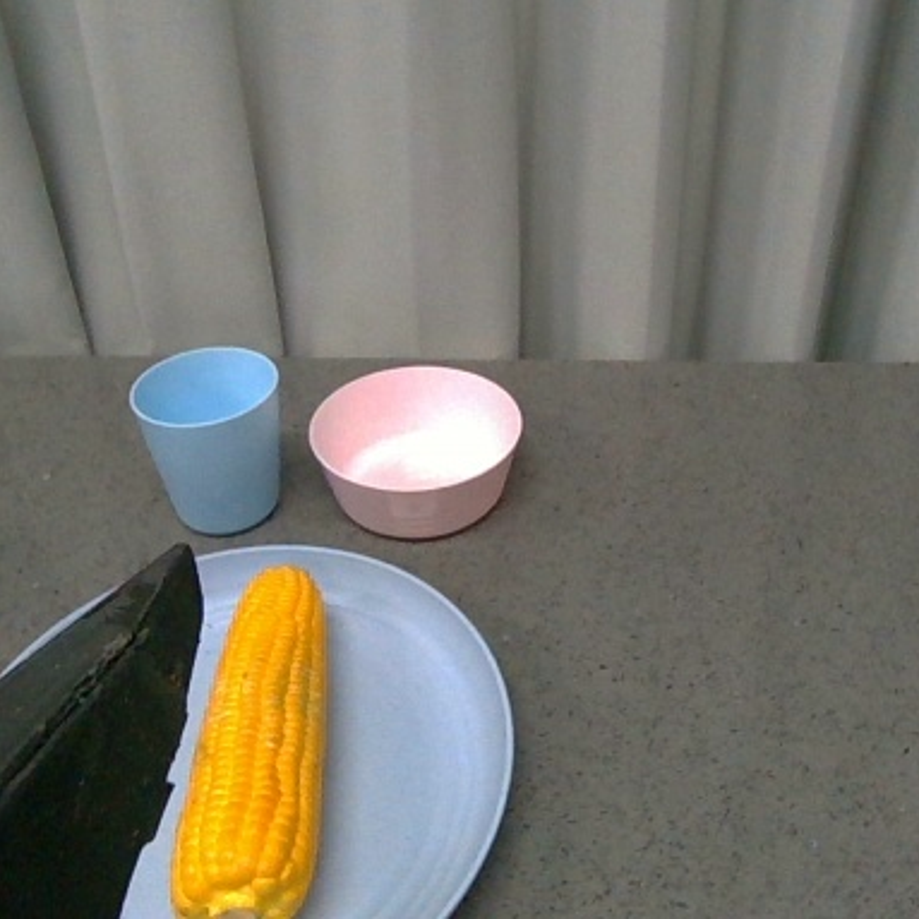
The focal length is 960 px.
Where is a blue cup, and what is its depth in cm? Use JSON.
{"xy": [205, 435], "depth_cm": 48.1}
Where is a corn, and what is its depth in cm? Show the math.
Location: (250, 740)
Endpoints: (201, 739), (325, 751)
Size in the image = sqrt((325 - 201)^2 + (751 - 739)^2) = 125 px
Physical size: about 4.6 cm
Distance = focal length * physical size / size in the image = 960 * 4.6 / 125 = 35.3 cm
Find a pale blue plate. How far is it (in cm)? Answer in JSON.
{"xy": [423, 730], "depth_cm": 40.5}
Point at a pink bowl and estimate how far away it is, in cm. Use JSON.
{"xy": [418, 452], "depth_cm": 58.6}
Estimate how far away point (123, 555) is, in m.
0.52
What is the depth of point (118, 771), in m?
0.08
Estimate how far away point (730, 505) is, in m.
0.55
